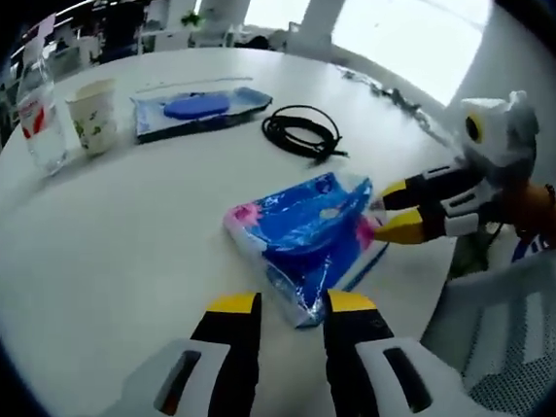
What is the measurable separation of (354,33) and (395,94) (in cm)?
184.6

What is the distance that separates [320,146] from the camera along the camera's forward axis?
0.864 ft

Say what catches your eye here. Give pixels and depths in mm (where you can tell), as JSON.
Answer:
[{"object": "counter", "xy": [99, 238]}, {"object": "black cable", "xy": [301, 131]}, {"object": "blue packet", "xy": [304, 238], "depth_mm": 147}]

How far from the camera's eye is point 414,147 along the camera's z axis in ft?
1.49

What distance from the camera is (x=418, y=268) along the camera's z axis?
187 millimetres

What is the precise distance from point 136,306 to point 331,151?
0.28 m

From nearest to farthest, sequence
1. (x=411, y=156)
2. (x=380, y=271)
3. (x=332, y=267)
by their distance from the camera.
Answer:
(x=332, y=267)
(x=380, y=271)
(x=411, y=156)

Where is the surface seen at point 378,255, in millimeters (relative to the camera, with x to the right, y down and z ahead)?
(100, 47, 184)

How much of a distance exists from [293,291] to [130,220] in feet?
0.47

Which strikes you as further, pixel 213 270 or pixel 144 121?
pixel 144 121

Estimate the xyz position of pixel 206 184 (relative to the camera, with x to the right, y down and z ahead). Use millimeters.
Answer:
(-69, -23, 191)

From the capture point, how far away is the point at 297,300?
13.0 centimetres

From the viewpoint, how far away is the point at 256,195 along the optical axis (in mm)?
196

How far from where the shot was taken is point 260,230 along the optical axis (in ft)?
0.50

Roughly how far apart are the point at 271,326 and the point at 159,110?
0.31 m

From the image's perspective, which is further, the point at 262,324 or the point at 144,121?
the point at 144,121

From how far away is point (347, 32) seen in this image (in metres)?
1.81

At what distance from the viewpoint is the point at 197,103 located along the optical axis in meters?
0.27
